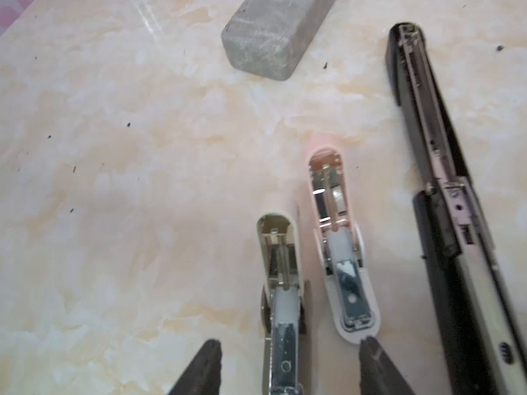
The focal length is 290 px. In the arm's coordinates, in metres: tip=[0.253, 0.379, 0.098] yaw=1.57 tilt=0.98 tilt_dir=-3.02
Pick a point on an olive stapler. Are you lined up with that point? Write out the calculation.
Olive stapler: at (282, 333)
Going straight down, the gripper lands at: (310, 357)
Offset right in the image ~ -0.014 m
Offset up in the image ~ 0.011 m
Image right, in the arm's axes = (cos(yaw), sin(yaw)) = (cos(1.57), sin(1.57)) = (0.001, 1.000)
Image up, in the arm's axes = (-sin(yaw), cos(yaw)) = (-1.000, 0.001)
Move = offset right * image right + offset up * image up = -0.014 * (0.001, 1.000) + 0.011 * (-1.000, 0.001) = (-0.011, -0.014) m
New position = tip + move = (0.253, 0.379) + (-0.011, -0.014) = (0.242, 0.365) m
Distance to move = sqrt((-0.011)**2 + (-0.014)**2) = 0.018 m
Lined up (within 0.02 m)? 0.018 < 0.02, so yes
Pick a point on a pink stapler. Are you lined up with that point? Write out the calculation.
Pink stapler: at (344, 270)
Going straight down, the gripper lands at: (310, 357)
Offset right in the image ~ 0.023 m
Offset up in the image ~ 0.043 m
Image right, in the arm's axes = (cos(yaw), sin(yaw)) = (cos(1.57), sin(1.57)) = (0.001, 1.000)
Image up, in the arm's axes = (-sin(yaw), cos(yaw)) = (-1.000, 0.001)
Move = offset right * image right + offset up * image up = 0.023 * (0.001, 1.000) + 0.043 * (-1.000, 0.001) = (-0.043, 0.023) m
New position = tip + move = (0.253, 0.379) + (-0.043, 0.023) = (0.210, 0.402) m
Distance to move = sqrt((-0.043)**2 + 0.023**2) = 0.049 m
Lined up (within 0.02 m)? 0.049 >= 0.02, so no
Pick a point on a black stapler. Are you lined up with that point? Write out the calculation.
Black stapler: at (443, 178)
Going straight down, the gripper lands at: (310, 357)
Offset right in the image ~ 0.088 m
Offset up in the image ~ 0.090 m
Image right, in the arm's axes = (cos(yaw), sin(yaw)) = (cos(1.57), sin(1.57)) = (0.001, 1.000)
Image up, in the arm's axes = (-sin(yaw), cos(yaw)) = (-1.000, 0.001)
Move = offset right * image right + offset up * image up = 0.088 * (0.001, 1.000) + 0.090 * (-1.000, 0.001) = (-0.090, 0.088) m
New position = tip + move = (0.253, 0.379) + (-0.090, 0.088) = (0.163, 0.467) m
Distance to move = sqrt((-0.090)**2 + 0.088**2) = 0.126 m
Lined up (within 0.02 m)? 0.126 >= 0.02, so no
